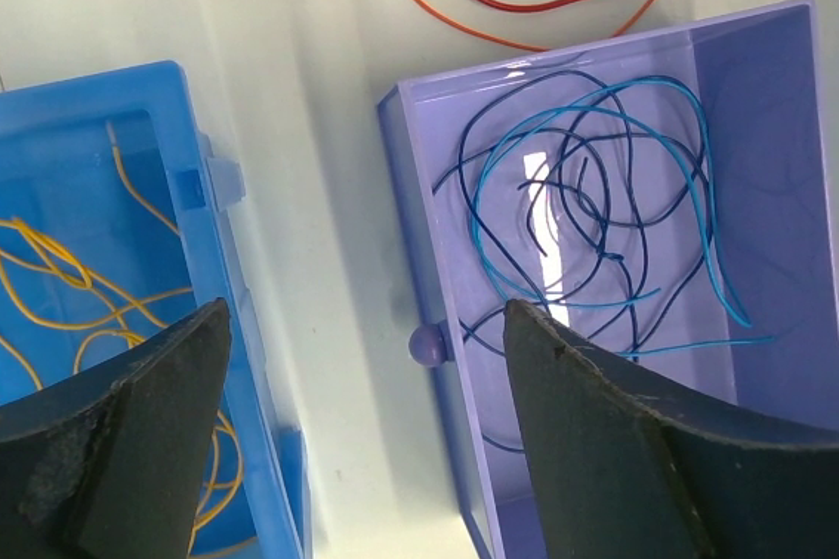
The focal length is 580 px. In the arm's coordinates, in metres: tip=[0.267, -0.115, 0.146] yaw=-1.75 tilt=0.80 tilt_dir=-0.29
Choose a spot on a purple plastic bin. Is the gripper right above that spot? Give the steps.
Purple plastic bin: pixel (747, 64)
Where the gripper would land: (336, 257)
Offset right in the picture ≈ 0.183 m
Offset up in the picture ≈ 0.088 m
Picture right, in the arm's axes = (cos(yaw), sin(yaw)) = (cos(-1.75), sin(-1.75)) = (-0.178, -0.984)
Picture up, in the arm's axes = (-sin(yaw), cos(yaw)) = (0.984, -0.178)
Move = offset right × picture right + offset up × picture up = 0.183 × (-0.178, -0.984) + 0.088 × (0.984, -0.178) = (0.054, -0.196) m
New position = tip + move = (0.267, -0.115) + (0.054, -0.196) = (0.321, -0.311) m
Length of the move = √(0.054² + (-0.196)²) = 0.203 m
Lined up (within 0.02 m)? 0.203 ≥ 0.02, so no
